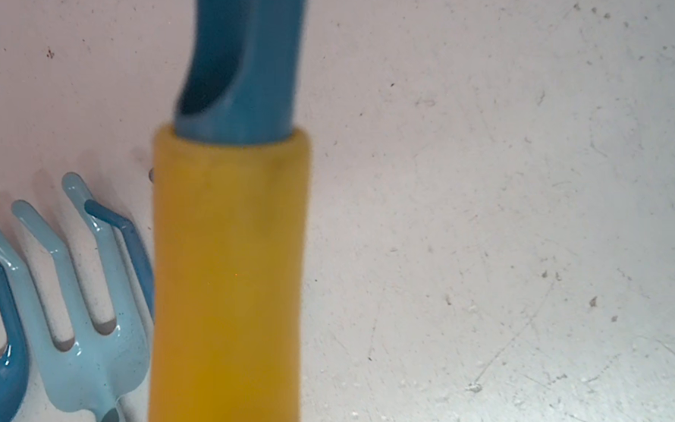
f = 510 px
The surface at column 425, row 0 has a depth from the camera of 23.3 cm.
The surface at column 616, row 410 has a depth from the camera of 23.0 cm.
Looking through the camera, the surface at column 569, row 199 is about 23.1 cm away.
